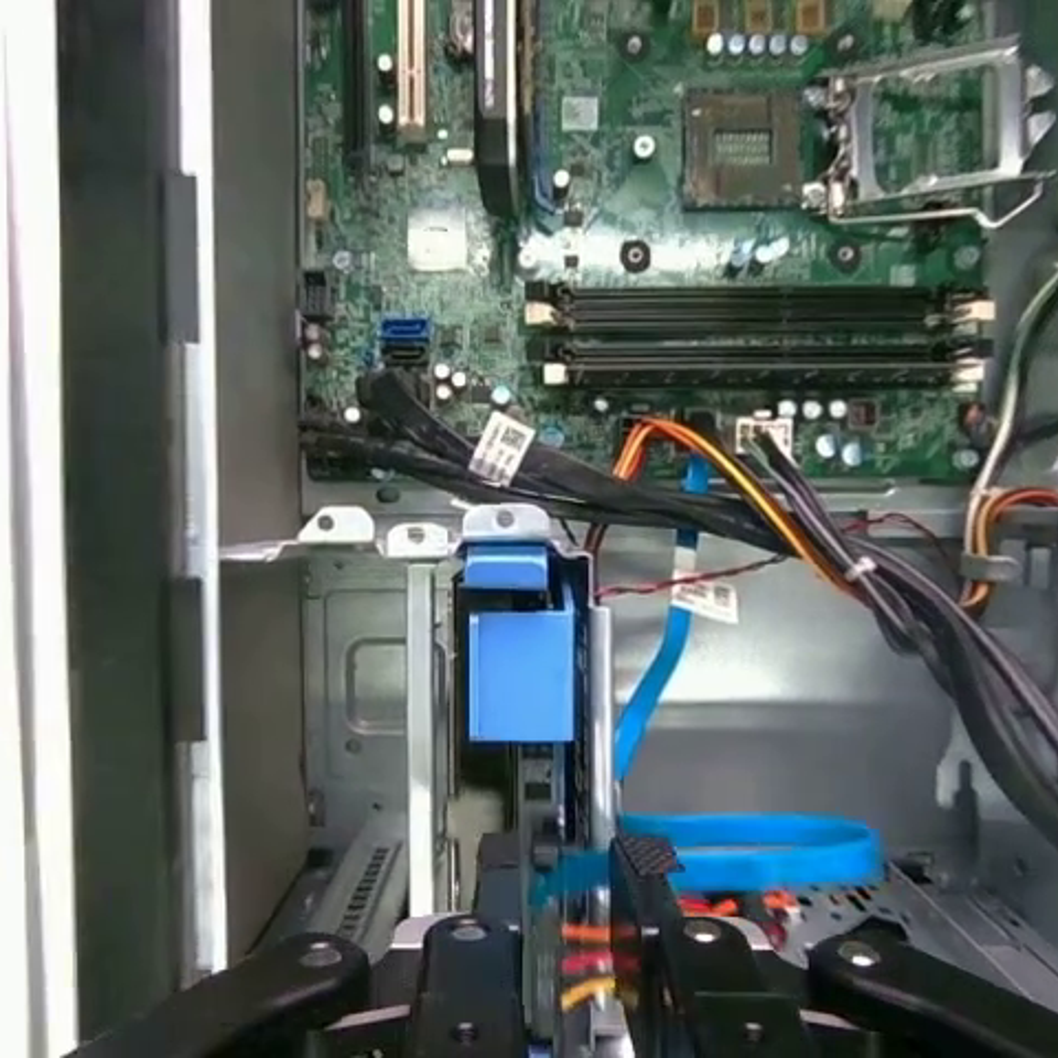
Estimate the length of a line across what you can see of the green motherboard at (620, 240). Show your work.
Actual size ≈ 24.3 cm
Edges: (305, 240), (981, 240)
Apparent size = 981 − 305 = 676 px
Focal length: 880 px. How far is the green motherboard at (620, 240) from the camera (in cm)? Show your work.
Distance from the camera = focal length × actual size / apparent size = 880 × 24.3 / 676 = 31.6 cm
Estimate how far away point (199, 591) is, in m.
0.167
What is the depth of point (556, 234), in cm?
31.4
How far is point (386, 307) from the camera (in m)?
0.314
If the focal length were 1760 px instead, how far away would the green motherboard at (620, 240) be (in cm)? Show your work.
Distance from the camera = focal length × actual size / apparent size = 1760 × 24.3 / 676 = 63.3 cm
